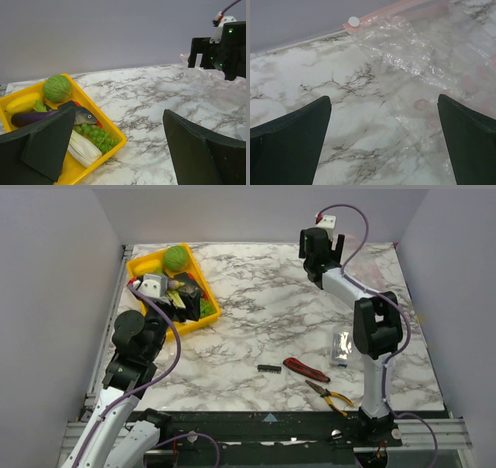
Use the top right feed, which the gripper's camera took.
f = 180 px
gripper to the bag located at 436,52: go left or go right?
right
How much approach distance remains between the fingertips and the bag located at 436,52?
17.9 cm
